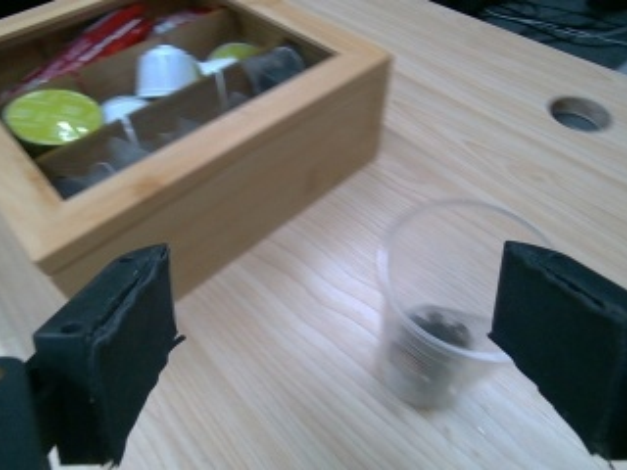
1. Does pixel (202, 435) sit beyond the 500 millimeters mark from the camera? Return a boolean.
false
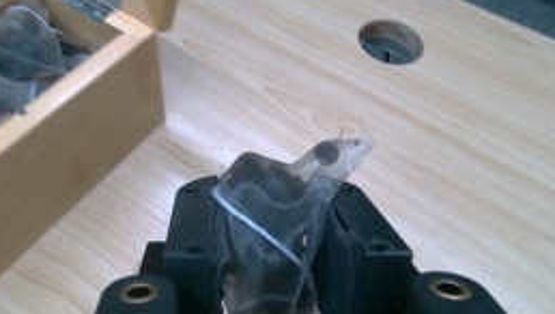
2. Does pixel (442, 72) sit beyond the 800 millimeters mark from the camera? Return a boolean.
false
